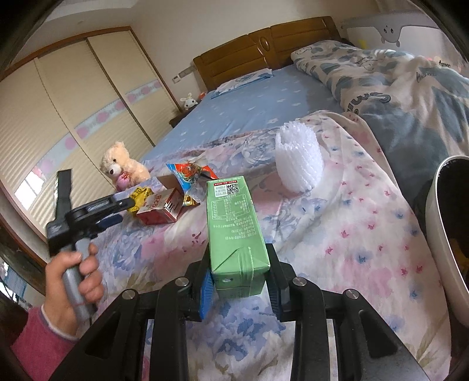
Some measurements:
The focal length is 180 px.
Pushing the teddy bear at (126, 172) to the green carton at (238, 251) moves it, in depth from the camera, closer
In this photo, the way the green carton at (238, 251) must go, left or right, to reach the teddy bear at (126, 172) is left.
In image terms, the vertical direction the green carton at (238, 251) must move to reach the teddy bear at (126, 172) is up.
